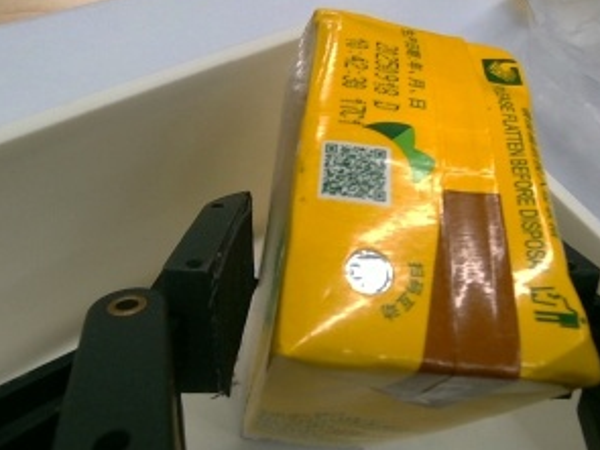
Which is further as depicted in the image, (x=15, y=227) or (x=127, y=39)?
(x=127, y=39)

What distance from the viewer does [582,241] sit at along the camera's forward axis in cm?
10.2

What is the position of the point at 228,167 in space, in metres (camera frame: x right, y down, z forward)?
(-0.022, -0.018, 0.138)

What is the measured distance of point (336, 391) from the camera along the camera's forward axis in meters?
0.06

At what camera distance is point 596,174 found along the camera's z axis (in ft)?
0.72

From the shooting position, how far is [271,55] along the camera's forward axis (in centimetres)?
11.5

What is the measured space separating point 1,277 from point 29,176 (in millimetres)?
34

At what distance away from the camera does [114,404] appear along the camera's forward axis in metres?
0.05

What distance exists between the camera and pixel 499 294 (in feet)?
0.20

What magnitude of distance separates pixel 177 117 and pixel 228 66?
0.02 m

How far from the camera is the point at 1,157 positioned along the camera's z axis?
0.09m

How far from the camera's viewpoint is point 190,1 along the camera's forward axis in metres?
0.24

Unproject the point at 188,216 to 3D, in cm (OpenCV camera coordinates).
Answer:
(-3.6, -0.3, 14.4)

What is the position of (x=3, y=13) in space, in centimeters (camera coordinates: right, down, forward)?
(-16.3, -11.6, 24.4)

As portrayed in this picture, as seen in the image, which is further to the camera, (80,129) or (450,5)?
(450,5)

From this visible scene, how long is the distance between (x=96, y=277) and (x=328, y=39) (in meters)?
0.10

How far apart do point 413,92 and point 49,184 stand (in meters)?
0.08

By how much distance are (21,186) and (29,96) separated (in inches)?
5.00

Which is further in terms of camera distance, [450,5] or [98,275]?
[450,5]

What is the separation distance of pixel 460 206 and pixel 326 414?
0.04 meters

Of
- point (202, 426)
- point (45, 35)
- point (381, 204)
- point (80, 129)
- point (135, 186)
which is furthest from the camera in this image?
point (45, 35)

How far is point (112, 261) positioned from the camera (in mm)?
138

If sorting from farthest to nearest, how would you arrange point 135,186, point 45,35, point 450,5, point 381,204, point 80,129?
point 450,5 → point 45,35 → point 135,186 → point 80,129 → point 381,204
